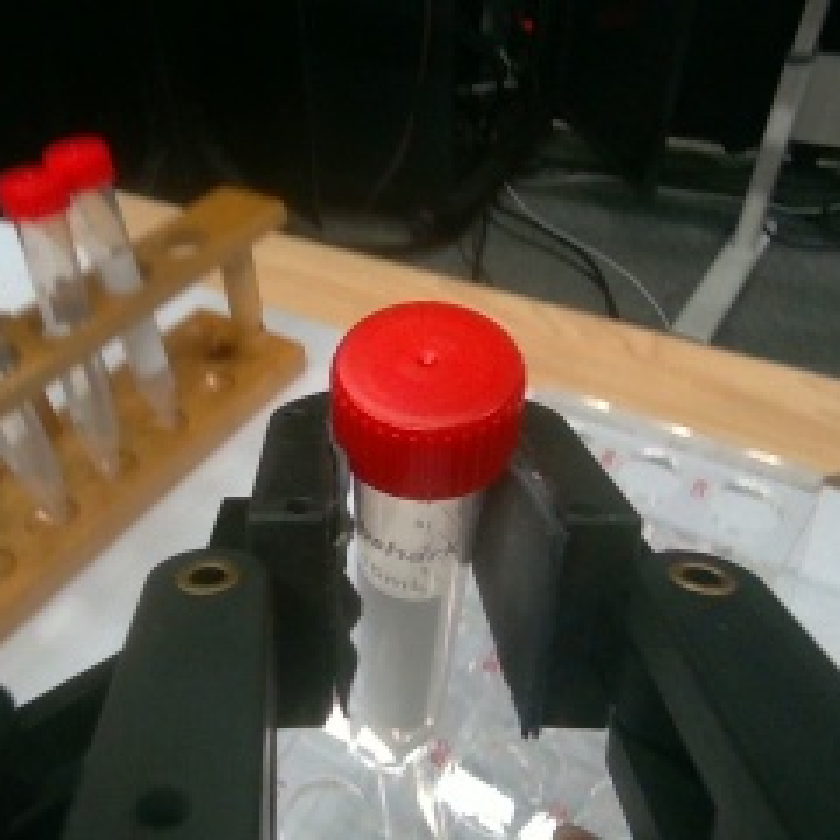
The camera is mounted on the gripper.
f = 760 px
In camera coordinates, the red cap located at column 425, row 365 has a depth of 6.9cm.
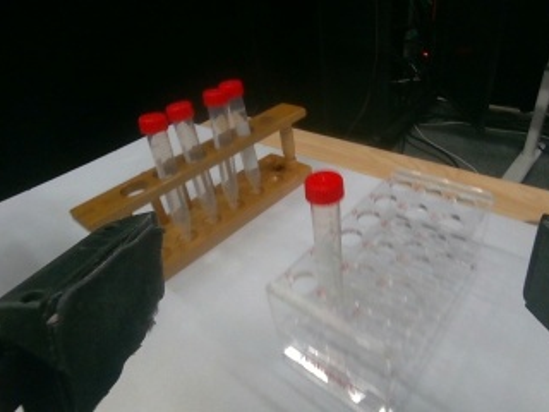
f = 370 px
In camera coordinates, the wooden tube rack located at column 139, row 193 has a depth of 30.2cm.
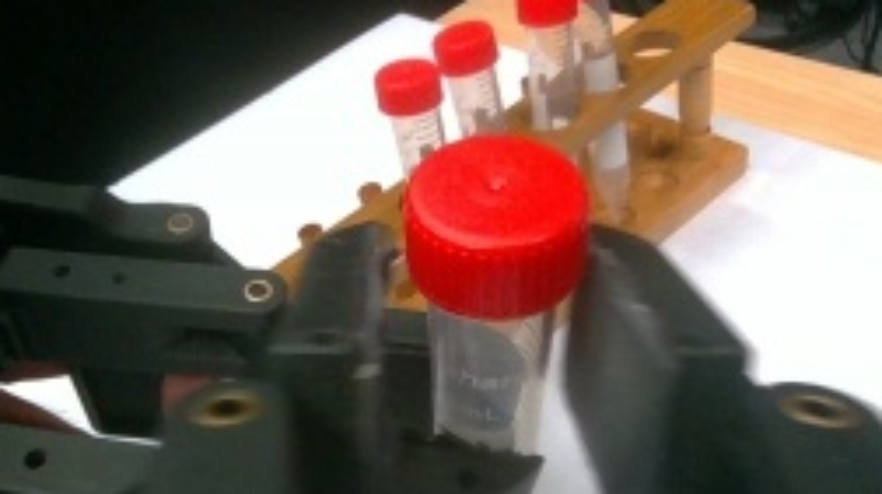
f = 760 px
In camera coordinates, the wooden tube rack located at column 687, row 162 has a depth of 35.4cm.
